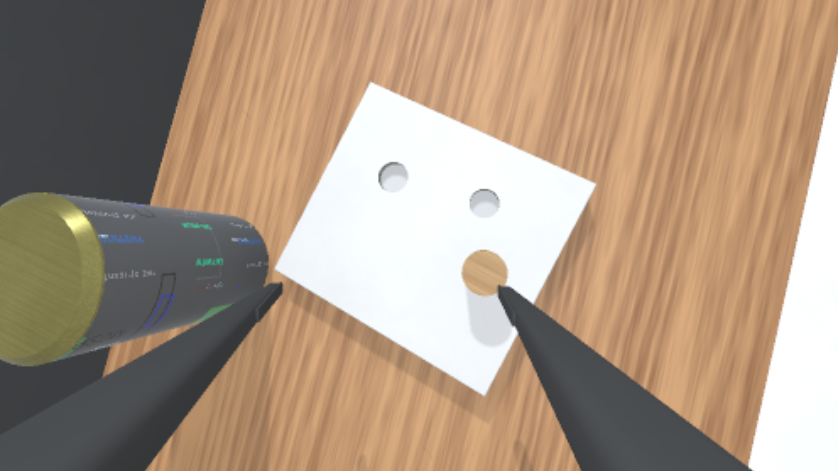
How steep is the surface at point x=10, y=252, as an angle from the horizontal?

0 degrees

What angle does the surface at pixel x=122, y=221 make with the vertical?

0 degrees

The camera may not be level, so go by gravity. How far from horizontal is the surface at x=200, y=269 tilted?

90 degrees

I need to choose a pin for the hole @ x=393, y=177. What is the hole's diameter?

0.02 meters

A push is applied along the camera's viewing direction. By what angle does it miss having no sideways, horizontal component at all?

9 degrees

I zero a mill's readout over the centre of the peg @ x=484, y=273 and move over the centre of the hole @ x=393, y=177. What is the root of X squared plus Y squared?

0.07 meters

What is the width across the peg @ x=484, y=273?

0.02 meters

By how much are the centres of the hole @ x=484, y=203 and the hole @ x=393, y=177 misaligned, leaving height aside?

0.05 meters

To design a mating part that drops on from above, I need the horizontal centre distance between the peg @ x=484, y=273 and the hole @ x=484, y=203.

0.04 meters

